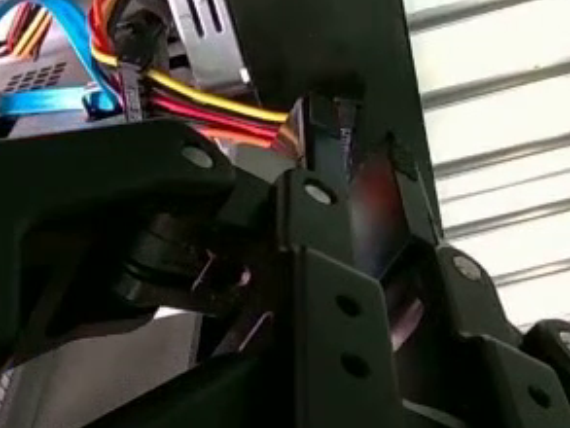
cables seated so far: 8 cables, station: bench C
Next, the distance between the black connector at (318, 125) and the point at (195, 41).
Answer: 1.5 inches
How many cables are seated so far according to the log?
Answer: 8 cables
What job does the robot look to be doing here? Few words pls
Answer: Working on cables inside a computer
Give me the direct distance from the point at (271, 325) to the point at (22, 119).
Answer: 8.3 inches
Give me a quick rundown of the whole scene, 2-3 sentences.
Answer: A black jointed gripper fills much of the foreground, reaching in among what look like computer parts. Behind it are a bundle of yellow, red, orange and black wires and a flat blue cable at the upper left. A bright, pale ribbed surface shows on the right.
Let me check the distance from the point at (8, 314) to the point at (222, 199).
Answer: 1.8 inches
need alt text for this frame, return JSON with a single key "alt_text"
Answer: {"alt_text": "Close-up wrist camera view of a black robotic gripper near colored wires and a blue cable, with a pale ribbed surface to the right."}
